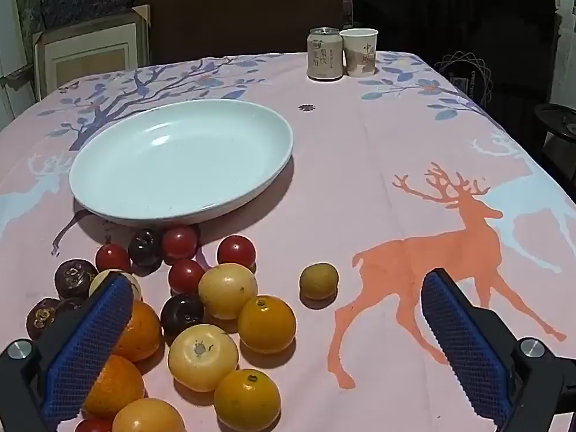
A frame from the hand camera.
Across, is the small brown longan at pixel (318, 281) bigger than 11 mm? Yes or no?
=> Yes
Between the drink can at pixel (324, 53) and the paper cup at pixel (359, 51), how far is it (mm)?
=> Approx. 67 mm
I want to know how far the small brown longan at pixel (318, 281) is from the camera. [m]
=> Approx. 0.24 m
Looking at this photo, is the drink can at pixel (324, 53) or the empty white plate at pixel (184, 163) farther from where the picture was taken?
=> The drink can
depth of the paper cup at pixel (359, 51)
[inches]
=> Approx. 24 in
